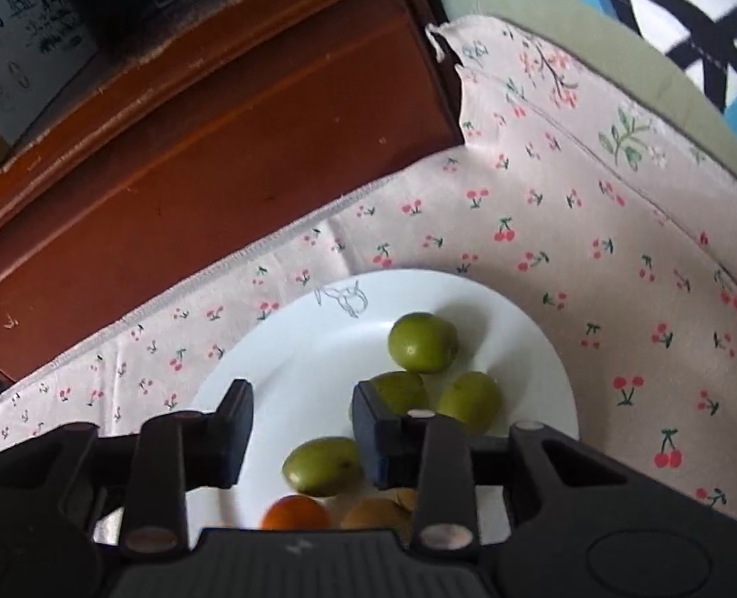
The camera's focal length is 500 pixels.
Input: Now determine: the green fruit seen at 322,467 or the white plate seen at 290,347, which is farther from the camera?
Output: The white plate.
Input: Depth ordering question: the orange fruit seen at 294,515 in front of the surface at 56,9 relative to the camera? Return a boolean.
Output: True
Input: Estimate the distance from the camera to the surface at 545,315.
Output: 240 millimeters.
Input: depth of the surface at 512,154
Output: 300 millimeters.
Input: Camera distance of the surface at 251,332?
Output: 289 millimeters.
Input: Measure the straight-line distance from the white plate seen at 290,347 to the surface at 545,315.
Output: 139 millimeters.
